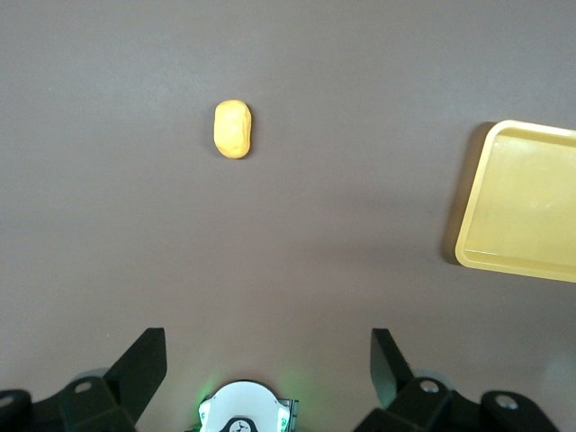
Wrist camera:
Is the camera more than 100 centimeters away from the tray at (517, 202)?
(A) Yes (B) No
B
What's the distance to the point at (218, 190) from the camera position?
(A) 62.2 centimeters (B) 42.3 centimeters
A
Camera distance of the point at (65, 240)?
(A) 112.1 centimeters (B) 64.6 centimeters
B
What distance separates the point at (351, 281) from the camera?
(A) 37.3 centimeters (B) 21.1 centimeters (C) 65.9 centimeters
C
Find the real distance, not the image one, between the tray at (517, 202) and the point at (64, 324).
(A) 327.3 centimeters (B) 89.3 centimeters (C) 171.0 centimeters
B
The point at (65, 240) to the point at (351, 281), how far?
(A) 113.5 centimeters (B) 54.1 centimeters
B
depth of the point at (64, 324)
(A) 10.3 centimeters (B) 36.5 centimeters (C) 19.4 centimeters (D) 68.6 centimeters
D
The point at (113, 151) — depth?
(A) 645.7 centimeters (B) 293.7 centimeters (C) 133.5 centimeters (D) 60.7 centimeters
D
